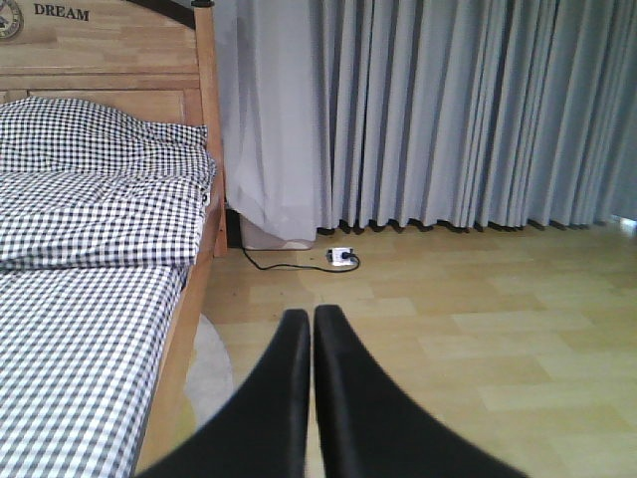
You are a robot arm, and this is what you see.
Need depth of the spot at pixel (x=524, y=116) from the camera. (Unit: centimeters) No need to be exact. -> 230 cm
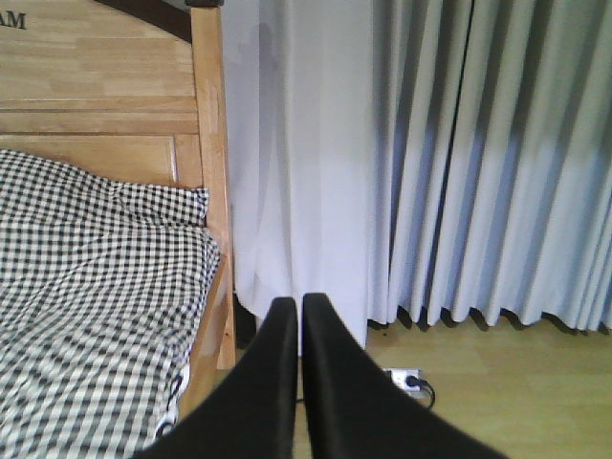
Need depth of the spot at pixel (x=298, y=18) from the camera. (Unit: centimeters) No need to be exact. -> 118 cm
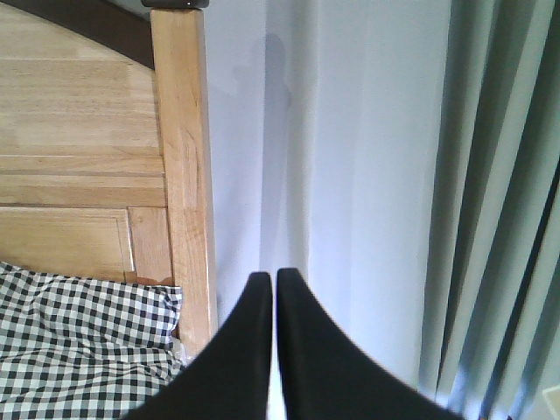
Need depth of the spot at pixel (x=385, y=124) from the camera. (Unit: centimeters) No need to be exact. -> 75 cm
